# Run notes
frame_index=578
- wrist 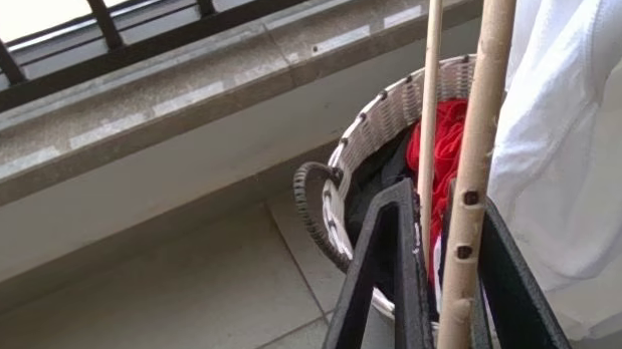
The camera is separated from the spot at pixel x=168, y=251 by 1.073 metres.
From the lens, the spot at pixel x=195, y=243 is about 1.076 metres away.
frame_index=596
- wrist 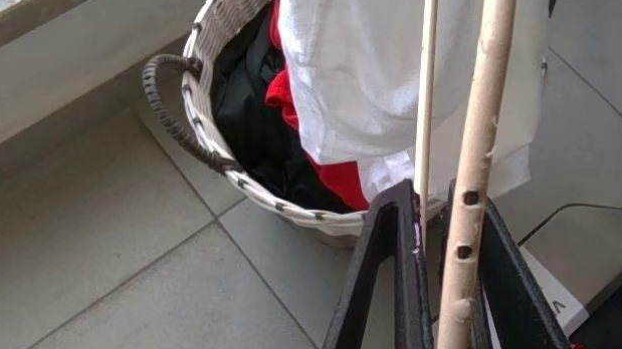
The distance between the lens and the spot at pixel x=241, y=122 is 0.689 metres.
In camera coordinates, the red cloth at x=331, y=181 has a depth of 0.647 metres.
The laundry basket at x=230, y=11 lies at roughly 0.731 metres from the camera.
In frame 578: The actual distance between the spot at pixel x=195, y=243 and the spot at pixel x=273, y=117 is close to 0.255 metres.
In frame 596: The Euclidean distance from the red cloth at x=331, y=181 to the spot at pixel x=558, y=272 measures 0.248 metres.
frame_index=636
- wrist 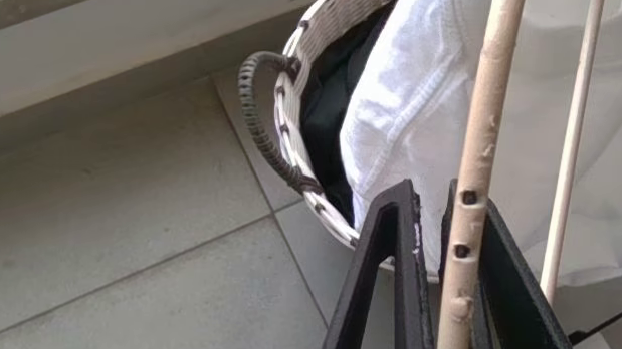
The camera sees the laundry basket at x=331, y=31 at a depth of 0.664 metres.
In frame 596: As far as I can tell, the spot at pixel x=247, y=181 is 0.634 metres from the camera.
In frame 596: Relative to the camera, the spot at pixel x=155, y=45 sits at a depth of 0.990 metres.
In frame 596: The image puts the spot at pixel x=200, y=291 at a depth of 0.913 metres.
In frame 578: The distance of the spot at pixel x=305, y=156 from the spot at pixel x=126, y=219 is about 0.295 metres.
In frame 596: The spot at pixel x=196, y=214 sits 0.963 metres from the camera.
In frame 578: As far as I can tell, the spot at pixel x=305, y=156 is 1.088 metres from the camera.
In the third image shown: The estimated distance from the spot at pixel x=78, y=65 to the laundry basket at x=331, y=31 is 0.367 metres.
